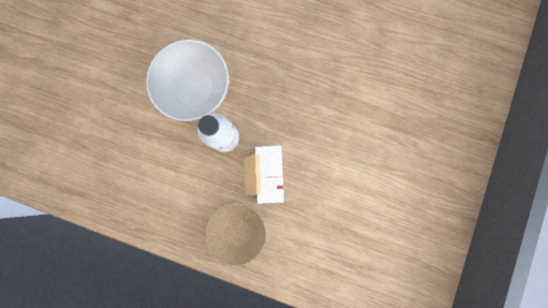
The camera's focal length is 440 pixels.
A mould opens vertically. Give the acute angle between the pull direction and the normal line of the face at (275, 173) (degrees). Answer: 0
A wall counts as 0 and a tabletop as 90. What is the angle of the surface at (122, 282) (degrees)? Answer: 0
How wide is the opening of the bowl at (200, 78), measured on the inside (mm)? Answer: 140
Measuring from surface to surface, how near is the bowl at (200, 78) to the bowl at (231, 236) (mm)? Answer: 158
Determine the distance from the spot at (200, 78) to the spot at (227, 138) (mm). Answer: 187
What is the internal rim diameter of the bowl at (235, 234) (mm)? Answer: 103
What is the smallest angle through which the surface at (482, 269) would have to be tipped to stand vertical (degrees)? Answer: 0
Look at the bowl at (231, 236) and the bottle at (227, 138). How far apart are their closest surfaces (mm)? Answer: 93
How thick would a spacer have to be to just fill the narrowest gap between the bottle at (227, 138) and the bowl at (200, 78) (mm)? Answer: 14
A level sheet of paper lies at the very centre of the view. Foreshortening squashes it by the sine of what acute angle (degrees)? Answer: 85
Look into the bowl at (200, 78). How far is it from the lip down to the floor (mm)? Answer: 58
